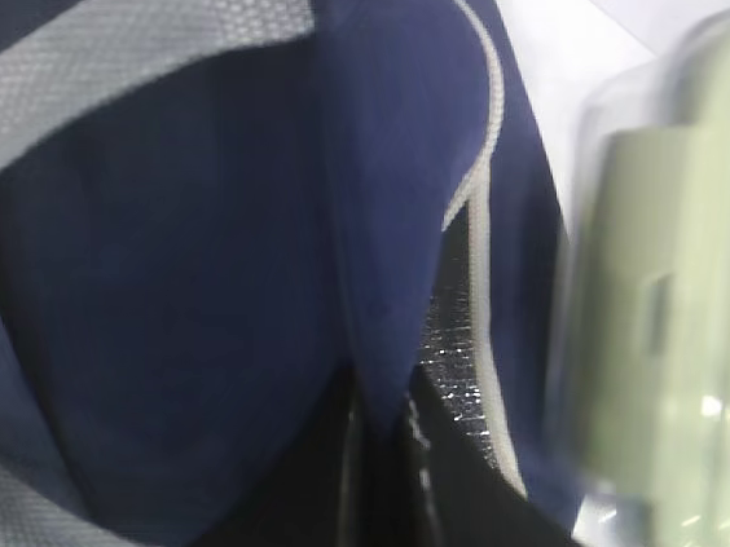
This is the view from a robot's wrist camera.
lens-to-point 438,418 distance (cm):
10.4
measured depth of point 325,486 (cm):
8.6
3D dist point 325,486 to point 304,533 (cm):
1.1
